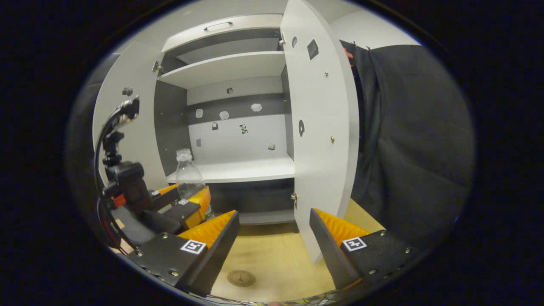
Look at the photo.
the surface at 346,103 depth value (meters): 0.121
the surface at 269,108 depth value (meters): 0.621
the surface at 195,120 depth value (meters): 0.595
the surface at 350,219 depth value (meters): 0.494
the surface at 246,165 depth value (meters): 0.513
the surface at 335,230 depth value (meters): 0.094
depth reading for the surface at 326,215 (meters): 0.123
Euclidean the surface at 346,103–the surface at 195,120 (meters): 0.686
